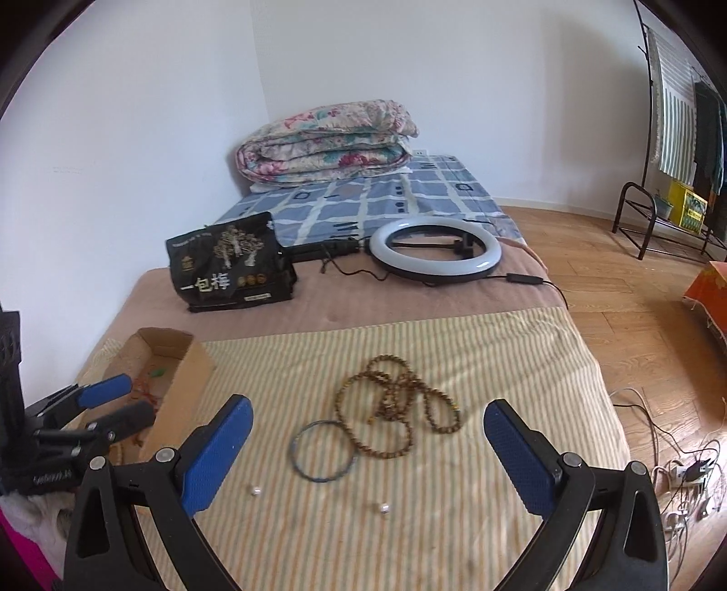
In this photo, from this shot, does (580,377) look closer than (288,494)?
No

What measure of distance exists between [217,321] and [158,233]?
0.51m

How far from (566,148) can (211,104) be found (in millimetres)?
1880

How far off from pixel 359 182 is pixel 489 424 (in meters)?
1.06

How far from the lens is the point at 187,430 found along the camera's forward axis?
287 mm

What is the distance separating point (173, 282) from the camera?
1.438 feet

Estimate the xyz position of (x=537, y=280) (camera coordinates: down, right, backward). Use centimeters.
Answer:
(-6.2, 30.1, -42.1)

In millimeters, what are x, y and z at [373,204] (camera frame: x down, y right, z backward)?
(-338, 24, -801)

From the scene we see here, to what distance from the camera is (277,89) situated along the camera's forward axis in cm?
111.6

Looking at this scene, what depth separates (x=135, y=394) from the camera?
32.7 cm

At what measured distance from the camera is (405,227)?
0.58 m

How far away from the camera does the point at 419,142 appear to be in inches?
51.54

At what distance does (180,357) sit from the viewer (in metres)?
0.37

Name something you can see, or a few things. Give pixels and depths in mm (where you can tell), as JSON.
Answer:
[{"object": "black snack bag", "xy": [229, 266], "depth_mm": 435}, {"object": "folded floral quilt", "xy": [326, 141], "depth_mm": 942}, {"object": "white ring light", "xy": [434, 247]}, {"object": "thin dark bangle", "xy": [321, 452]}, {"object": "bed", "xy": [409, 291], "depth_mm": 444}, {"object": "striped cloth", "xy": [454, 345], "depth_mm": 347}]

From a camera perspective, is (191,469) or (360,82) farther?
(360,82)

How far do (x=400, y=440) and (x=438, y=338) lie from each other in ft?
0.48

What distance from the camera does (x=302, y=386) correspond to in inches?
12.93

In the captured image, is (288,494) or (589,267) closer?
(288,494)
